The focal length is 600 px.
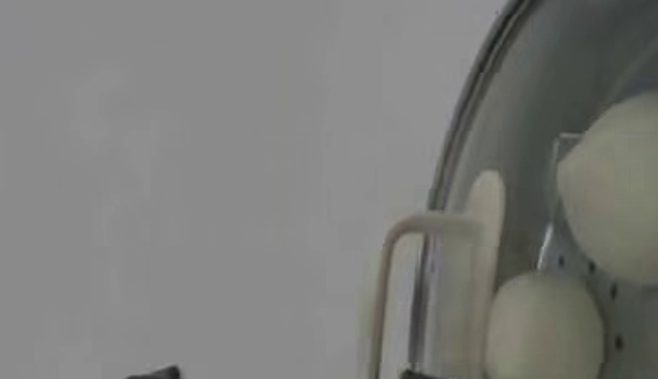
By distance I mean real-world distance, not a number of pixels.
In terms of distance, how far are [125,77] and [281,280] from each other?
0.757 ft

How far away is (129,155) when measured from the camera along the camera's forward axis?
1.728 ft

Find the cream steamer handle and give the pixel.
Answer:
(381, 320)

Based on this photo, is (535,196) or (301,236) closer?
(535,196)

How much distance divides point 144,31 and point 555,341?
0.423 m

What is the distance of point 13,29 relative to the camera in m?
0.524

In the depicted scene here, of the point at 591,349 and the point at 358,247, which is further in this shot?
the point at 358,247

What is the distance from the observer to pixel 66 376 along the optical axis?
19.93 inches

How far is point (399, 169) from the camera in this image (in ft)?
1.801

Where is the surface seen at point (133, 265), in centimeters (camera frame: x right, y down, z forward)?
(-17.7, 6.8, 52.0)

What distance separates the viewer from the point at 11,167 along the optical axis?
20.29 inches

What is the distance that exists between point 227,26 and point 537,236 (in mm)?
333

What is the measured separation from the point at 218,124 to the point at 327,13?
0.139 meters

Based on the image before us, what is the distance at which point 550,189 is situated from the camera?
13.37 inches

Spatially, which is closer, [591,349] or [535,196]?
[591,349]

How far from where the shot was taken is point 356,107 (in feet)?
1.800

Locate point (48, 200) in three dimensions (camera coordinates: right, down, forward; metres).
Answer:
(-0.254, 0.009, 0.517)

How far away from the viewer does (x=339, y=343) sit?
0.533 m
